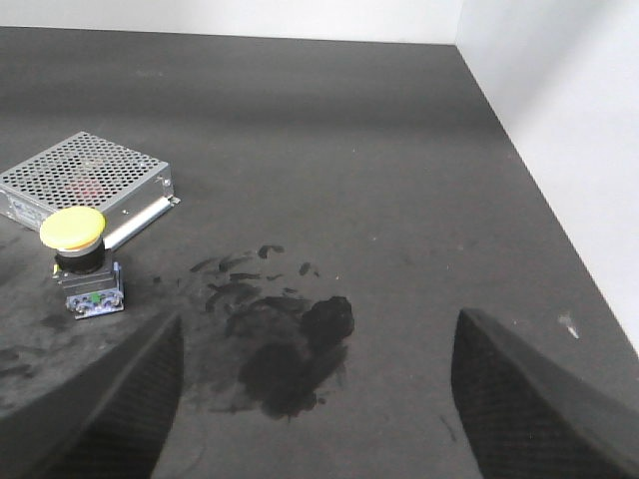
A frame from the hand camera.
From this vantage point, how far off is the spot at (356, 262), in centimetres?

41.2 centimetres

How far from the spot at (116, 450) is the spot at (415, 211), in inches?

16.1 inches

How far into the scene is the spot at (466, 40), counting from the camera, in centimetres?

75.4 centimetres

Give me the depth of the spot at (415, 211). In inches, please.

18.5 inches

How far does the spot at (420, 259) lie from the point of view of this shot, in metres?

0.418 metres

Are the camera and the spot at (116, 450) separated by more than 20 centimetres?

No

